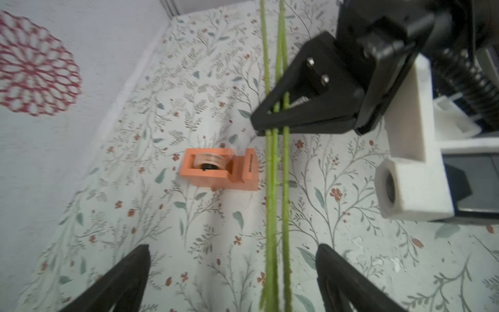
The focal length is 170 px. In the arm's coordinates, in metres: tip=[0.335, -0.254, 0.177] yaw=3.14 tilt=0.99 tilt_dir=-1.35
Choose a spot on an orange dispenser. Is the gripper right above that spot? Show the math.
Orange dispenser: at (218, 170)
Where the gripper would land: (277, 253)
Gap right in the image ~ -0.063 m
Gap up in the image ~ 0.097 m
Image right, in the arm's axes = (cos(yaw), sin(yaw)) = (cos(3.14), sin(3.14)) = (-1.000, 0.002)
Image up, in the arm's axes = (-sin(yaw), cos(yaw)) = (-0.002, -1.000)
Move = gap right * image right + gap up * image up = -0.063 * (-1.000, 0.002) + 0.097 * (-0.002, -1.000) = (0.063, -0.097) m
New position = tip + move = (0.335, -0.254) + (0.063, -0.097) = (0.398, -0.351) m
Length of the move = sqrt(0.063**2 + (-0.097)**2) = 0.116 m
Lined up (within 0.02 m)? 0.116 >= 0.02, so no
